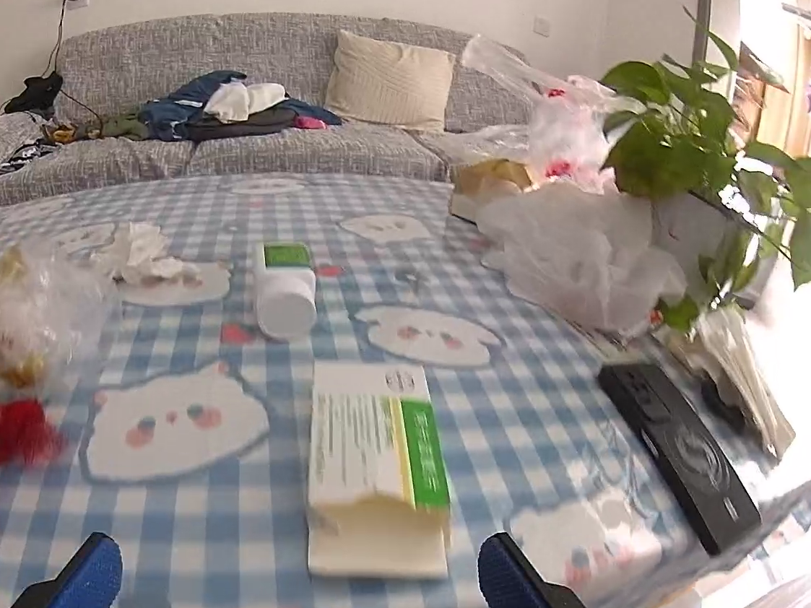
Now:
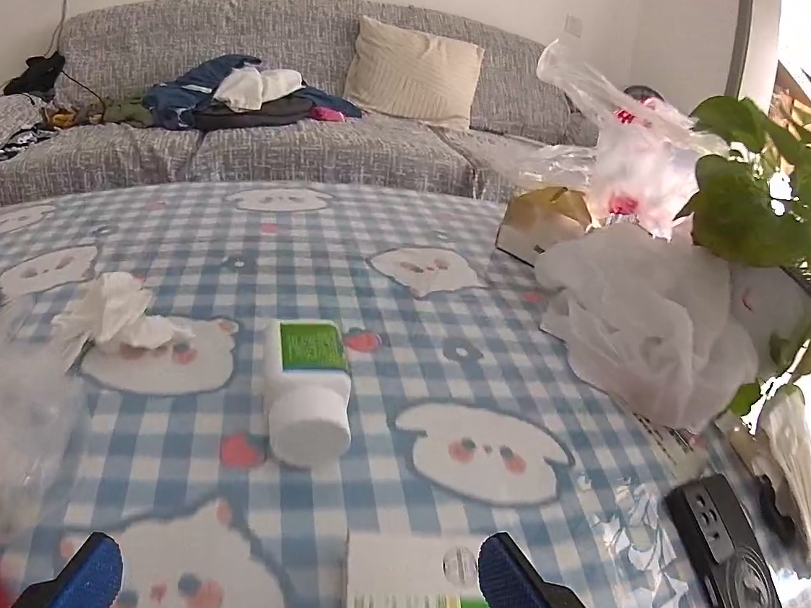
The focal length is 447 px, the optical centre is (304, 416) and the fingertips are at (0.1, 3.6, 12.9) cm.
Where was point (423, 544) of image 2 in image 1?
[370, 367]
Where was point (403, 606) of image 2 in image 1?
[355, 399]
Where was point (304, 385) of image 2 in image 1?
[281, 276]
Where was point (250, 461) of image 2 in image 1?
[243, 339]
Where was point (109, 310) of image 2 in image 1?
[134, 248]
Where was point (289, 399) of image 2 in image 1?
[270, 285]
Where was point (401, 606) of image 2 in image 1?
[353, 400]
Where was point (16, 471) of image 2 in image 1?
[68, 336]
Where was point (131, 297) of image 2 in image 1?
[152, 238]
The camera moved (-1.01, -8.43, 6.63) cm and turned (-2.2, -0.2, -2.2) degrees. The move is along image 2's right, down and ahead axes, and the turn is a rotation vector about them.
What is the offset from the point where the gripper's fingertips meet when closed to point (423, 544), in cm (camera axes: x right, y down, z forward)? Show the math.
In image 1: (370, 367)
Lens distortion: small
Without the rotation = (370, 367) rotated by (2.2, 0.2, 2.2) degrees = (374, 352)
Parallax in y = 352 - 544 = -192 px
Pixels from centre = 352 - 416 = -64 px
Depth = (focal length * move down - pixels from centre * move ahead) / parallax = (447 * (-8.43) - (-64) * 6.63) / (-192) = (-3768.21 - (-424.32)) / (-192) = -3343.89 / (-192) = 17.4 cm
Right of the camera ≈ 4.9 cm
Down from the camera ≈ 5.3 cm
From the fingertips = (right, down, depth) - fingertips = (4.9, 5.3, 17.4) - (0.1, 3.6, 12.9) = (4.8, 1.7, 4.5) cm
Between the fingers? no
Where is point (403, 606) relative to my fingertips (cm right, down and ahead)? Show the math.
In image 1: (355, 399)
Lens distortion: significant, but it mostly cancels in the depth
Without the rotation = (355, 399) rotated by (2.2, 0.2, 2.2) degrees = (358, 384)
Parallax in y = 384 - 606 = -222 px
Pixels from centre = 384 - 416 = -32 px
Depth = (focal length * move down - pixels from centre * move ahead) / parallax = (447 * (-8.43) - (-32) * 6.63) / (-222) = (-3768.21 - (-212.16)) / (-222) = -3556.05 / (-222) = 16.0 cm
Right of the camera ≈ 3.9 cm
Down from the camera ≈ 7.4 cm
From the fingertips = (right, down, depth) - fingertips = (3.9, 7.4, 16.0) - (0.1, 3.6, 12.9) = (3.8, 3.8, 3.1) cm
Between the fingers? no
